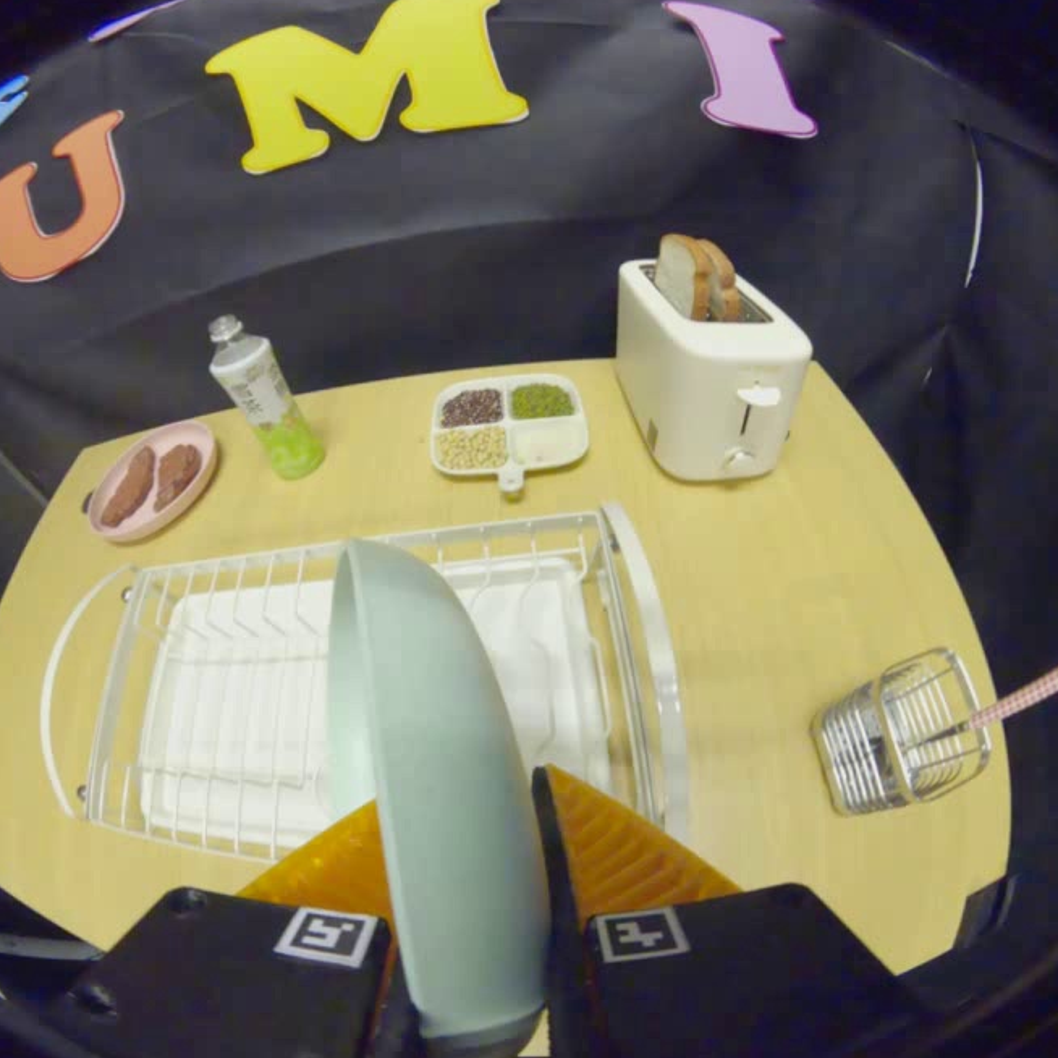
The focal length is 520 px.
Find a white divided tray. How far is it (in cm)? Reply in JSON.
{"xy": [510, 424], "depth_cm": 55.6}
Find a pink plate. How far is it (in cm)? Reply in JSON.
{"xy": [152, 482], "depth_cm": 57.4}
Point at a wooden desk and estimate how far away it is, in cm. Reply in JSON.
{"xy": [772, 592], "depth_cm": 39.9}
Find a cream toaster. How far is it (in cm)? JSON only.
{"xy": [709, 380], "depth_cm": 36.5}
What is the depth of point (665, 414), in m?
0.431
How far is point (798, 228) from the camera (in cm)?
46.7
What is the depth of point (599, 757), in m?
0.327
